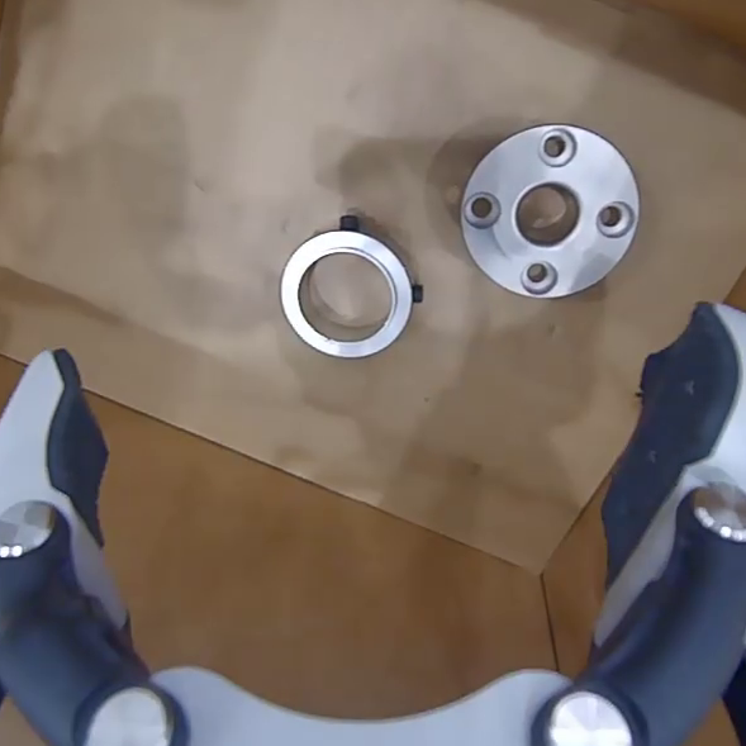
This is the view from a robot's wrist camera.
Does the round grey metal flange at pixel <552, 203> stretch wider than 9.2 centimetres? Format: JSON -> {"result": false}
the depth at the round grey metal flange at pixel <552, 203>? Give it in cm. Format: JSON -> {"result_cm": 20.2}
